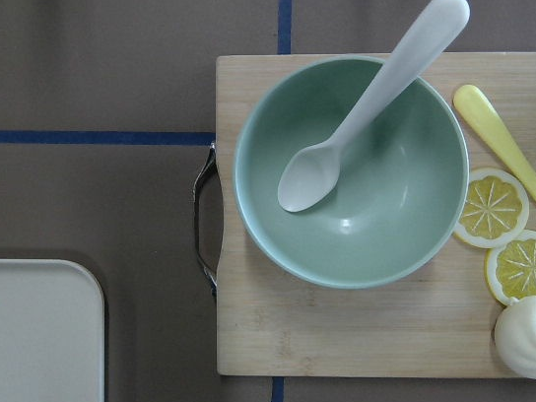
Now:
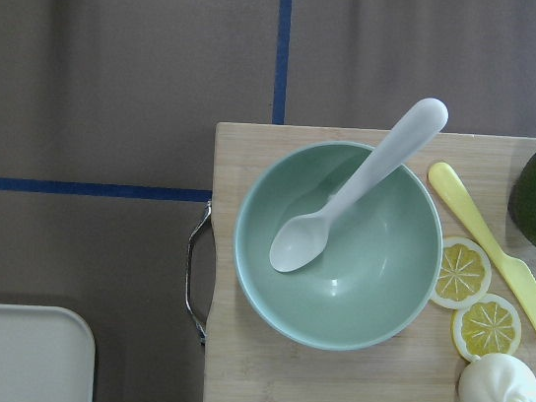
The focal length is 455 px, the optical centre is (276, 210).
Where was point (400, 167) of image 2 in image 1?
[416, 81]
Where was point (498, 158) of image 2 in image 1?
[534, 77]
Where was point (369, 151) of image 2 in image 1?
[380, 64]
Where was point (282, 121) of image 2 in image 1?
[288, 52]
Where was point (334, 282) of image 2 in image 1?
[350, 219]
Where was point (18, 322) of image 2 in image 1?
[26, 278]
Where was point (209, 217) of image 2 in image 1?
[214, 159]
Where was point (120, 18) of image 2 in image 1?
out of view
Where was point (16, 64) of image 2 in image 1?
[7, 10]
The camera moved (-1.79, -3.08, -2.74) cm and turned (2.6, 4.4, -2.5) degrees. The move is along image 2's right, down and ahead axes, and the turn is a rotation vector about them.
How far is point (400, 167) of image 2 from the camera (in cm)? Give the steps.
In image 1: (416, 81)
Lens distortion: small
Without the rotation = (416, 81) rotated by (-2.6, -4.4, 2.5) degrees = (382, 111)
Shift in y = 111 − 167 = -56 px
Pixels from centre = 111 − 210 = -99 px
Depth = (focal length × move down − pixels from centre × move ahead) ÷ shift = (455 × (-3.08) − (-99) × (-2.74)) ÷ (-56) = (-1401.4 − 271.26) ÷ (-56) = -1672.66 ÷ (-56) = 29.9 cm
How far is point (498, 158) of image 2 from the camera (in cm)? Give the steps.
In image 1: (534, 77)
Lens distortion: small
Without the rotation = (534, 77) rotated by (-2.6, -4.4, 2.5) degrees = (492, 114)
Shift in y = 114 − 158 = -44 px
Pixels from centre = 114 − 210 = -96 px
Depth = (focal length × move down − pixels from centre × move ahead) ÷ shift = (455 × (-3.08) − (-96) × (-2.74)) ÷ (-44) = (-1401.4 − 263.04) ÷ (-44) = -1664.44 ÷ (-44) = 37.8 cm
